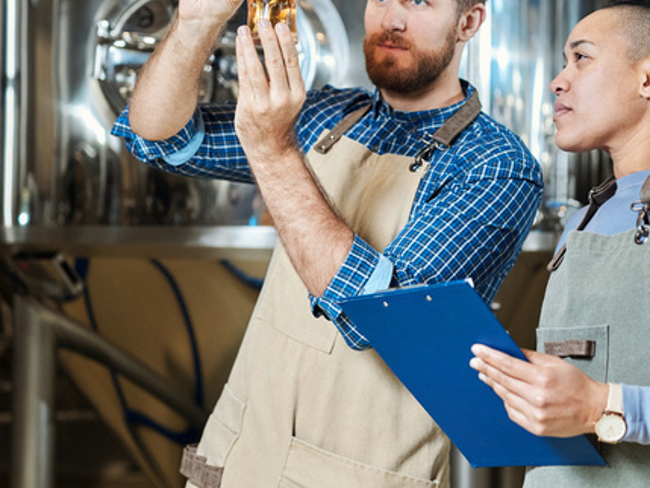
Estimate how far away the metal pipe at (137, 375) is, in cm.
228.9
